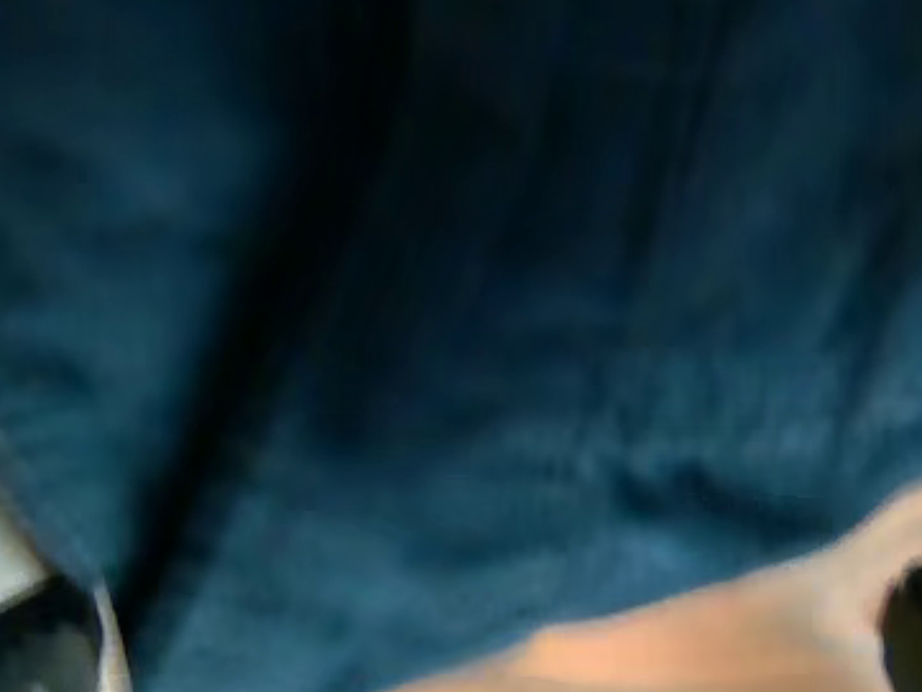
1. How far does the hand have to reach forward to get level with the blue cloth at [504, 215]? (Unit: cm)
1.5 cm
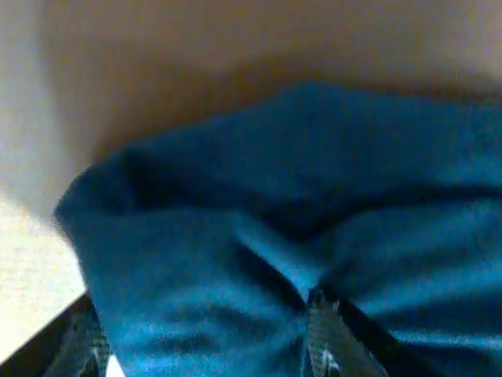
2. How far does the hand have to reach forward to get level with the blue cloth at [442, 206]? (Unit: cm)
1.0 cm
